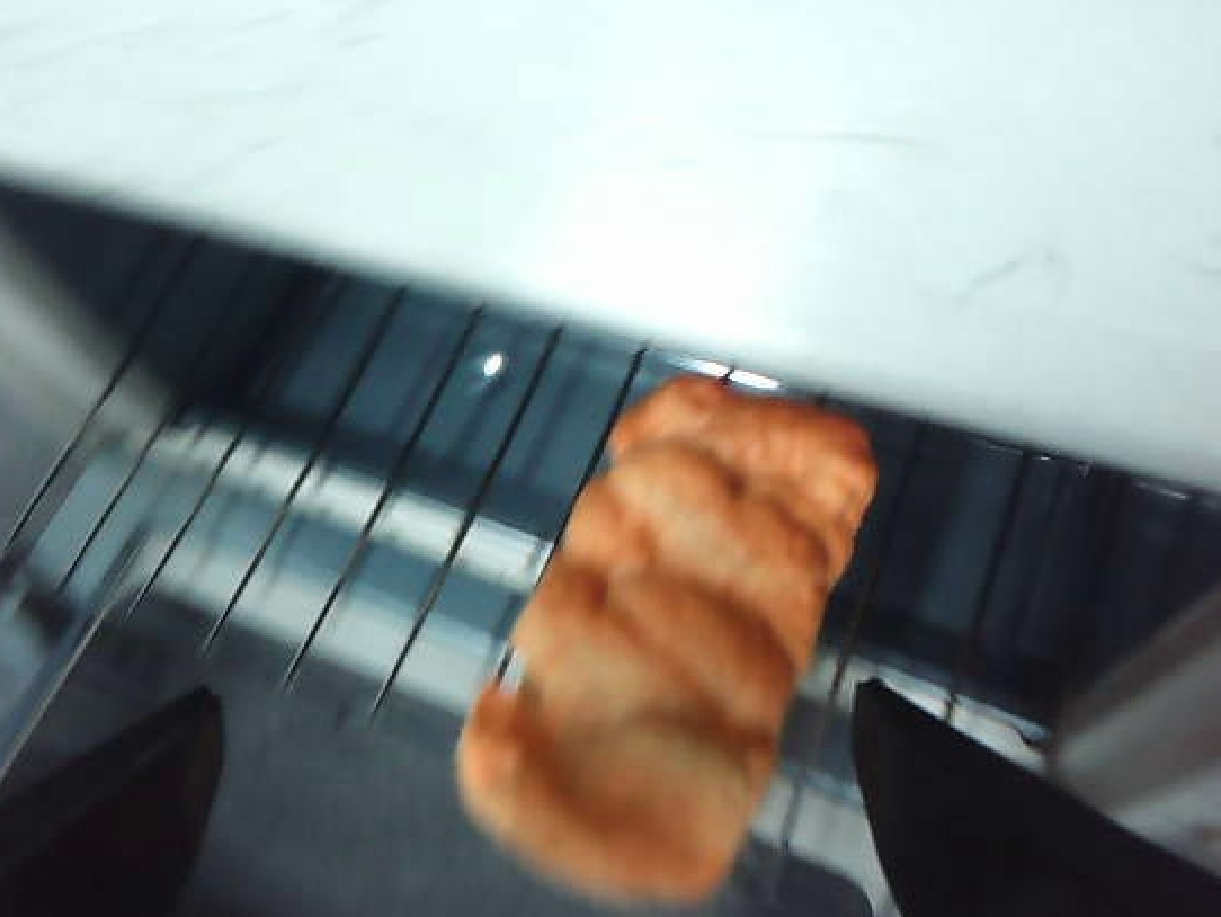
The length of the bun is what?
I'd say 95 mm.
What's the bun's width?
Around 51 mm, I'd say.
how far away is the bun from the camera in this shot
It's about 179 mm away.
